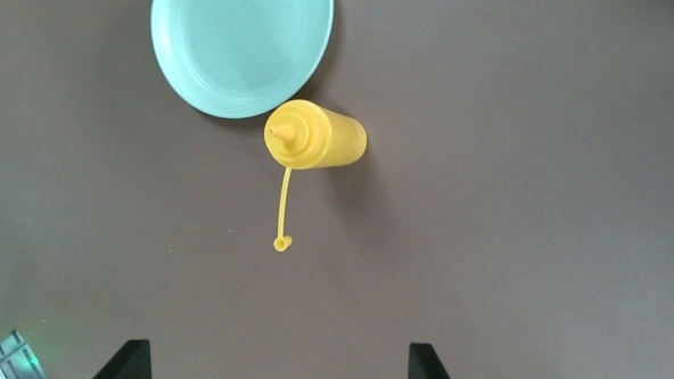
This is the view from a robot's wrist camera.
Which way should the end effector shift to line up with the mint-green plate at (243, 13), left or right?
left
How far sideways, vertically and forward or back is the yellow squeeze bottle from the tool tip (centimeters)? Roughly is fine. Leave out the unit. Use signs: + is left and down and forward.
[-1, -8, 13]
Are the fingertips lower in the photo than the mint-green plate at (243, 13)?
yes
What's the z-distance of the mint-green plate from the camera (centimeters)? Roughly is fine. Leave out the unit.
45
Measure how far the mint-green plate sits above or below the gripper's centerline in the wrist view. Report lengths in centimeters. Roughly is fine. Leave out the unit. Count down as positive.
-21
